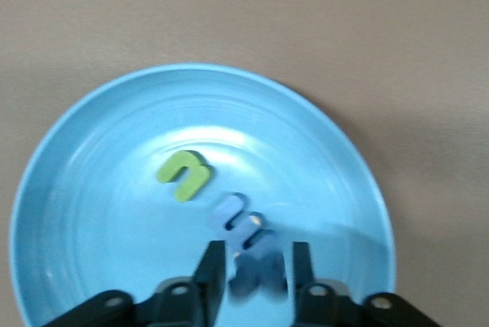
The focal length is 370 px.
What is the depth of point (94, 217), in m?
0.20
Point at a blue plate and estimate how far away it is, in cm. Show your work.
Pixel: (99, 227)
Edges: (15, 205), (370, 173)
Apparent size = sqrt((370 - 15)**2 + (205 - 173)**2) = 356 px
True size ~ 18.3 cm
Distance = focal length * true size / apparent size = 370 * 18.3 / 356 = 19.0 cm
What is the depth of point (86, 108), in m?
0.19
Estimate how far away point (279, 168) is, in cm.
19.6
